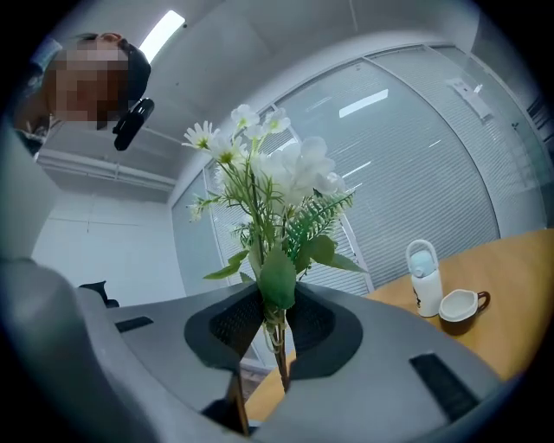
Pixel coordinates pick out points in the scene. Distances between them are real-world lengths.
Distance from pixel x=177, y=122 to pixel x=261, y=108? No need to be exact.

~168 centimetres.

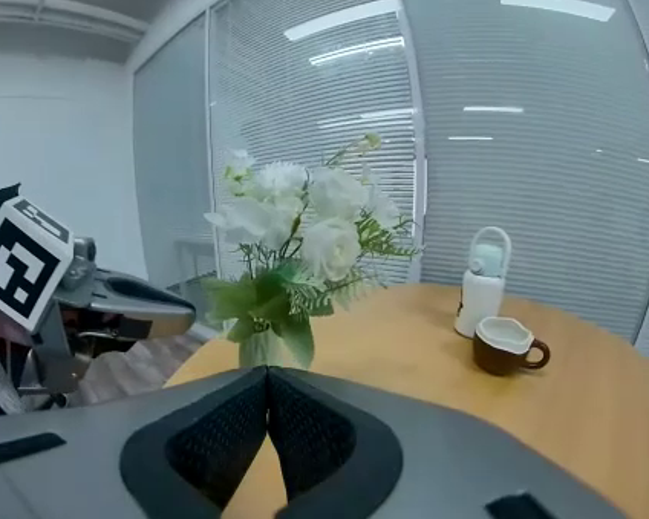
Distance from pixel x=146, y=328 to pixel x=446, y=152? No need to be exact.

~95 centimetres.

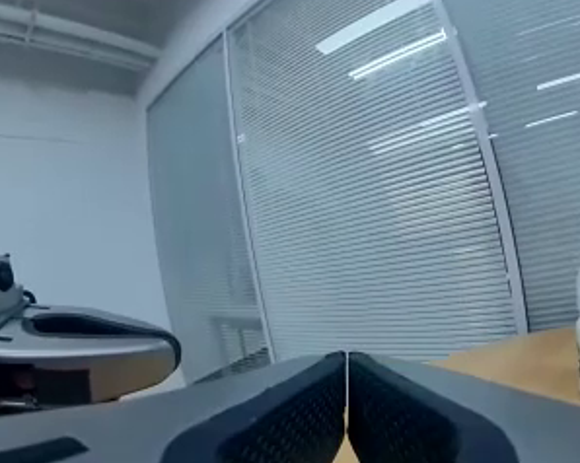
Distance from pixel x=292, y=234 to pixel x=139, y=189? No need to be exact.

~157 centimetres.

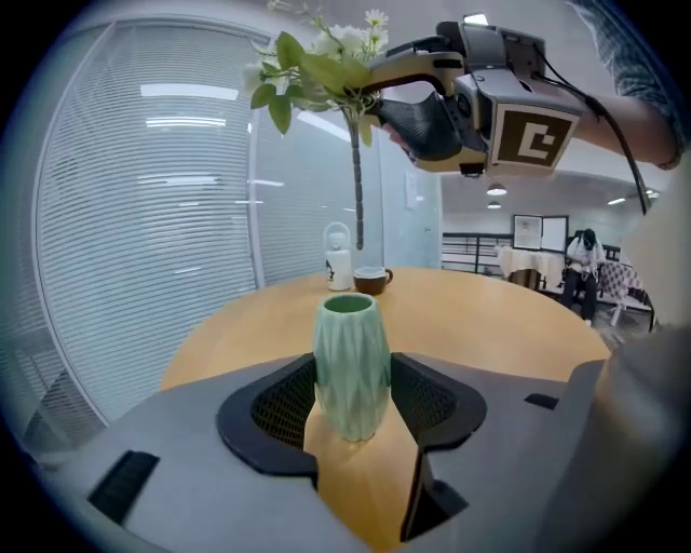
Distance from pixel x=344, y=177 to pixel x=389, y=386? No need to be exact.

~121 centimetres.

